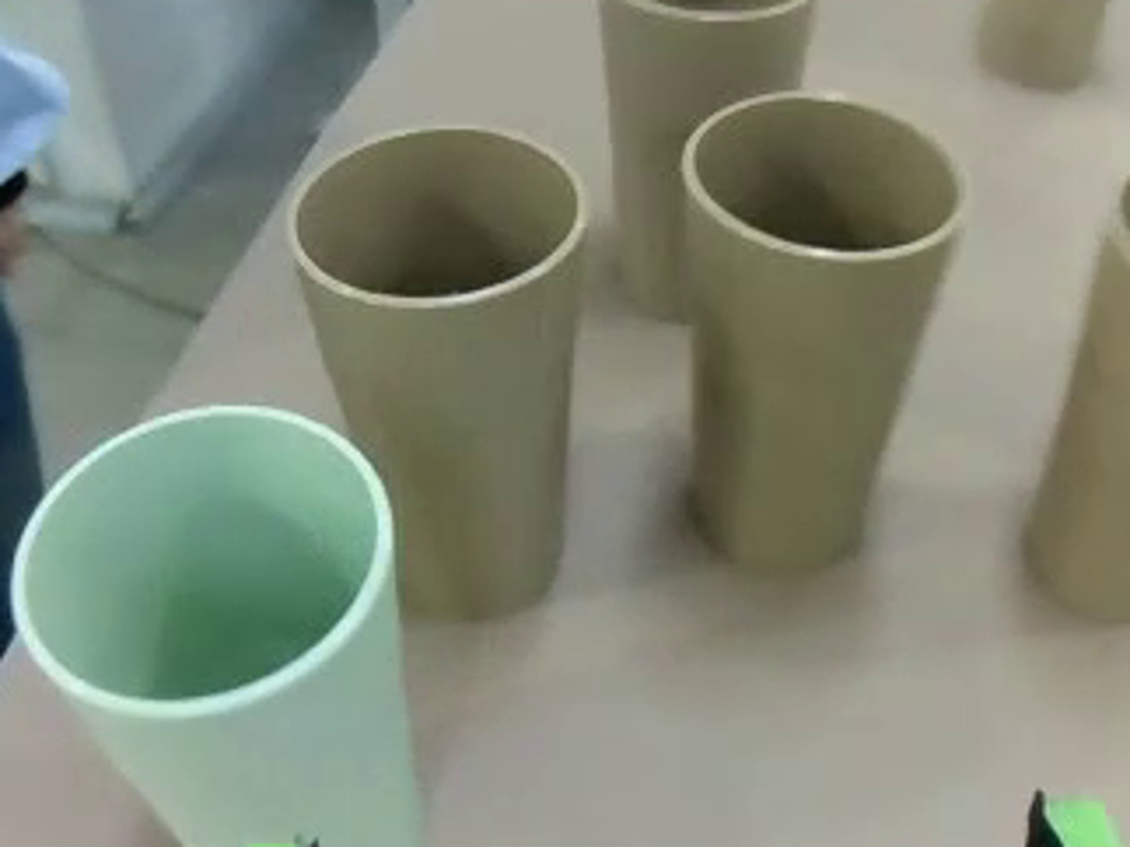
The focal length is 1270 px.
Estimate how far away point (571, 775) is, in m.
0.408
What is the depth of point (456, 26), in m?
0.746
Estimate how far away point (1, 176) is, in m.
0.594
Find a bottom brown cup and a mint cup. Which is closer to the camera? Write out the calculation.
Bottom brown cup: pixel (820, 204), depth ≈ 42.2 cm
Mint cup: pixel (208, 572), depth ≈ 32.3 cm
Compare the depths: 32.3 < 42.2
Closer: mint cup
